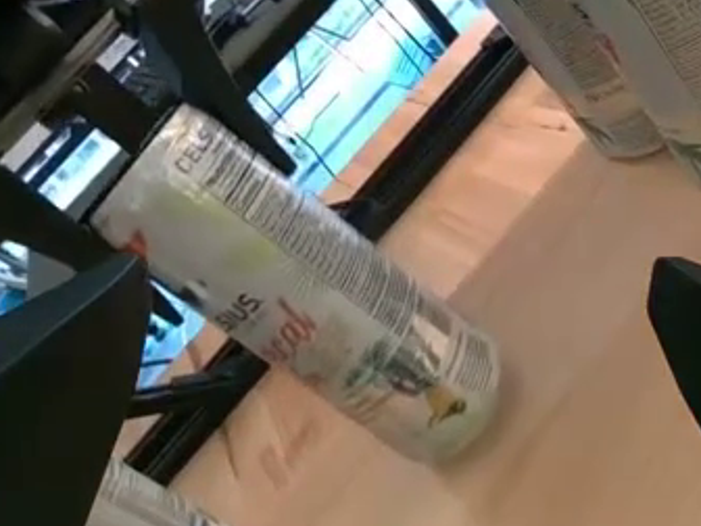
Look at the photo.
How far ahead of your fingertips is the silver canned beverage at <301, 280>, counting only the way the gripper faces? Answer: 10.5 cm.
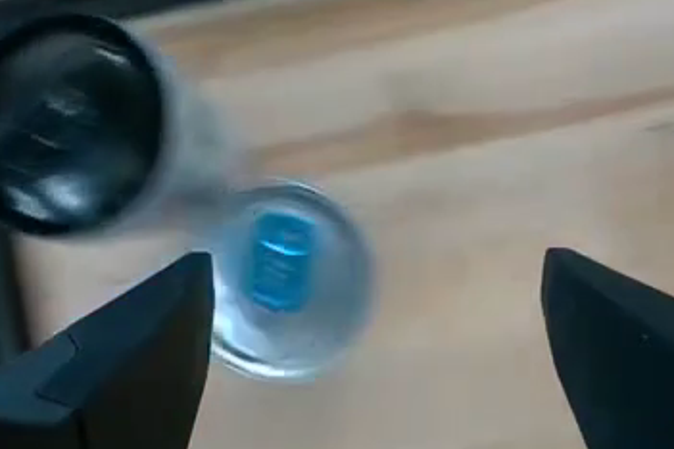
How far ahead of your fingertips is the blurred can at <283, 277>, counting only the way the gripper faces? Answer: 5.6 cm.
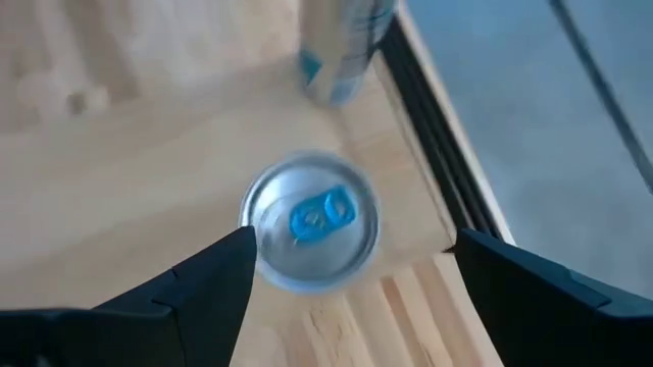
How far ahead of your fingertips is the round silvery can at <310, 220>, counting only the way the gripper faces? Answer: 1.4 cm.
